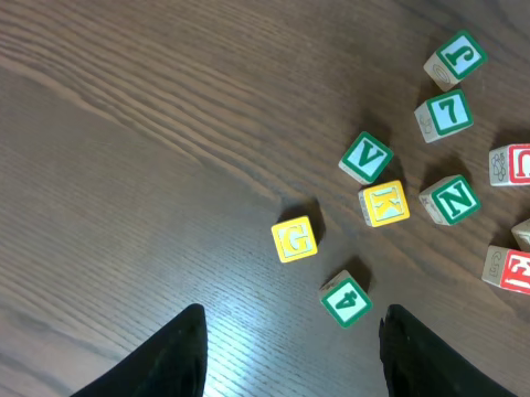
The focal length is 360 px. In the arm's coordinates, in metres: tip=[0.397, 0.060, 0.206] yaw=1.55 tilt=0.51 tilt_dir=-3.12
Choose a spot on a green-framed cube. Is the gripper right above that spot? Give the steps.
Green-framed cube: pixel (368, 156)
Where the gripper would land: (294, 254)
Error right in the picture ≈ 0.056 m
Error up in the picture ≈ 0.076 m
Picture right, in the arm's axes = (cos(yaw), sin(yaw)) = (cos(1.55), sin(1.55)) = (0.021, 1.000)
Picture up, in the arm's axes = (-sin(yaw), cos(yaw)) = (-1.000, 0.021)
Move = error right × picture right + error up × picture up = 0.056 × (0.021, 1.000) + 0.076 × (-1.000, 0.021) = (-0.075, 0.058) m
Goal = tip + move = (0.397, 0.060) + (-0.075, 0.058) = (0.322, 0.118) m
Length of the move = √((-0.075)² + 0.058²) = 0.095 m
Lined up (within 0.02 m)? 0.095 ≥ 0.02, so no
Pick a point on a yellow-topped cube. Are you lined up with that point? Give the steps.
Yellow-topped cube: pixel (294, 237)
Where the gripper would land: (294, 254)
Error right in the picture ≈ 0.000 m
Error up in the picture ≈ 0.013 m
Picture right, in the arm's axes = (cos(yaw), sin(yaw)) = (cos(1.55), sin(1.55)) = (0.021, 1.000)
Picture up, in the arm's axes = (-sin(yaw), cos(yaw)) = (-1.000, 0.021)
Move = error right × picture right + error up × picture up = 0.000 × (0.021, 1.000) + 0.013 × (-1.000, 0.021) = (-0.013, 0.000) m
Goal = tip + move = (0.397, 0.060) + (-0.013, 0.000) = (0.384, 0.060) m
Length of the move = √((-0.013)² + 0.000²) = 0.013 m
Lined up (within 0.02 m)? 0.013 < 0.02, so yes
